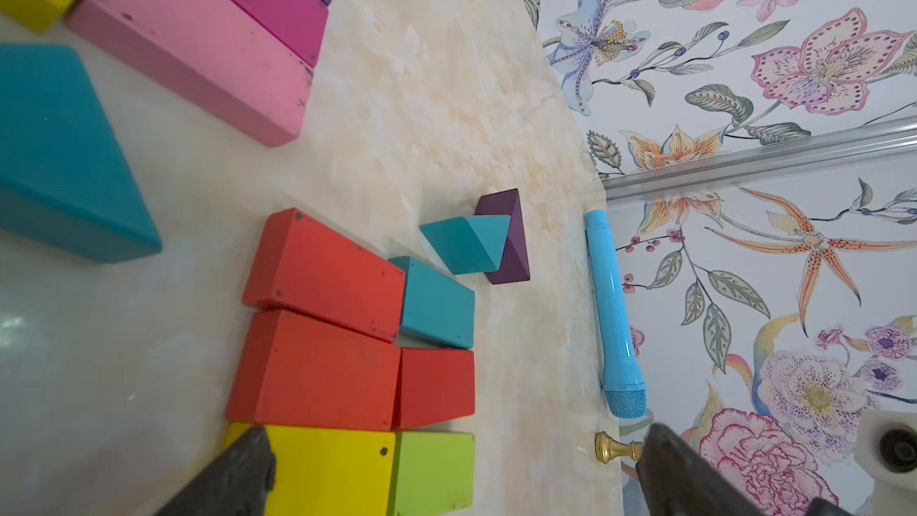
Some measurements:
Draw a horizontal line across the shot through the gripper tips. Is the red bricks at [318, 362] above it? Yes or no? Yes.
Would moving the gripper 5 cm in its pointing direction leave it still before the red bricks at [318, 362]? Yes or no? No
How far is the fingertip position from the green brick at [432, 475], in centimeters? 9.3 cm from the fingertips.
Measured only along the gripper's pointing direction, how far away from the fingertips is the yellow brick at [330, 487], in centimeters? 1.7 cm forward.
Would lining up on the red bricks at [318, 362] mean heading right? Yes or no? No
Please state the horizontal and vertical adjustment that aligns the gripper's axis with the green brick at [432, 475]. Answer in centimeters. The in-plane displacement from the gripper axis to the green brick at [432, 475] amounts to 1.2 cm to the left and 8.1 cm down.
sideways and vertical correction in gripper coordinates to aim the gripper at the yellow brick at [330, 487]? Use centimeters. It's 4.1 cm to the left and 4.1 cm down.
